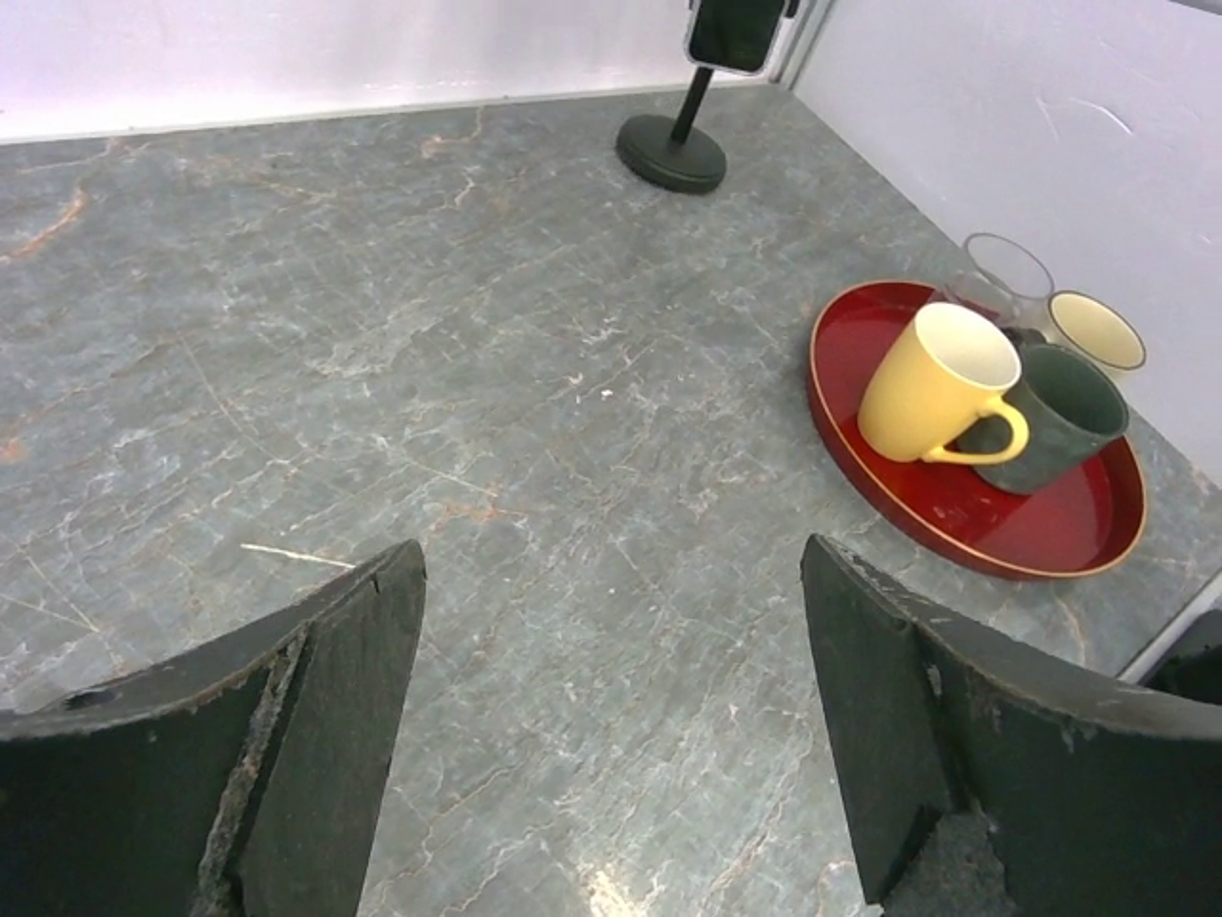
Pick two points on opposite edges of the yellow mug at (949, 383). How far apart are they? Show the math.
Real span ≈ 9.8 cm
Edges: (869, 383), (1014, 383)
Apparent span = 1014 - 869 = 145 px
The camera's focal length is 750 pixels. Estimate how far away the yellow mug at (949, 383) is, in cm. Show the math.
Distance from the camera = focal length · real span / apparent span = 750 · 9.8 / 145 = 50.7 cm
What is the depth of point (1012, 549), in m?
0.556
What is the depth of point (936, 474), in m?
0.581
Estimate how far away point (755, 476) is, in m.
0.532
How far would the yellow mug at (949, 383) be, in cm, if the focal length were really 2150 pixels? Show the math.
Distance from the camera = focal length · real span / apparent span = 2150 · 9.8 / 145 = 145.3 cm
